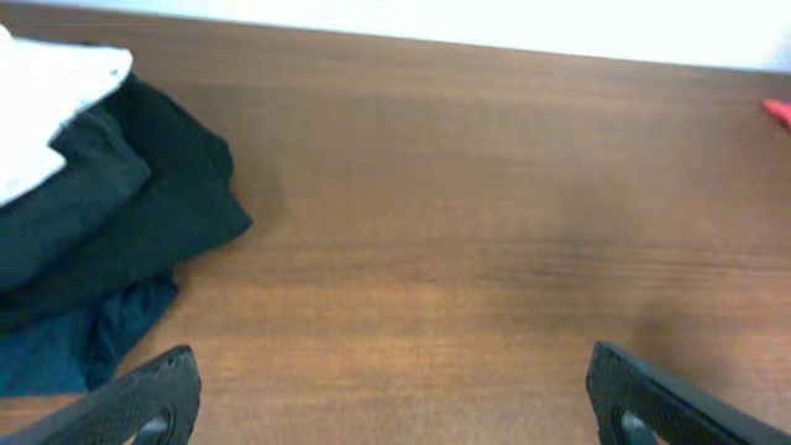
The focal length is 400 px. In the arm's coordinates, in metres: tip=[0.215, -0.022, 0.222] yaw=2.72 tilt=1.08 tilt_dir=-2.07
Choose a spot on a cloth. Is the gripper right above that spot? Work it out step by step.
Cloth: pixel (47, 220)
Spot straight below the gripper: below the picture
Offset right in the picture ~ -0.214 m
Offset up in the picture ~ 0.125 m
Picture right, in the arm's axes = (cos(yaw), sin(yaw)) = (cos(2.72), sin(2.72)) = (-0.912, 0.409)
Picture up, in the arm's axes = (-sin(yaw), cos(yaw)) = (-0.409, -0.912)
Move = offset right * picture right + offset up * picture up = -0.214 * (-0.912, 0.409) + 0.125 * (-0.409, -0.912) = (0.144, -0.202) m
Target = tip + move = (0.215, -0.022) + (0.144, -0.202) = (0.359, -0.224) m
Distance to move = sqrt(0.144**2 + (-0.202)**2) = 0.248 m
Lined up (within 0.02 m)? 0.248 >= 0.02, so no
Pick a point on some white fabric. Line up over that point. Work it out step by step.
White fabric: pixel (58, 76)
Spot straight below the gripper: below the picture
Offset right in the picture ~ -0.240 m
Offset up in the picture ~ 0.232 m
Picture right, in the arm's axes = (cos(yaw), sin(yaw)) = (cos(2.72), sin(2.72)) = (-0.912, 0.409)
Picture up, in the arm's axes = (-sin(yaw), cos(yaw)) = (-0.409, -0.912)
Move = offset right * picture right + offset up * picture up = -0.240 * (-0.912, 0.409) + 0.232 * (-0.409, -0.912) = (0.124, -0.310) m
Target = tip + move = (0.215, -0.022) + (0.124, -0.310) = (0.339, -0.332) m
Distance to move = sqrt(0.124**2 + (-0.310)**2) = 0.334 m
Already lined up (within 0.02 m)? 0.334 >= 0.02, so no
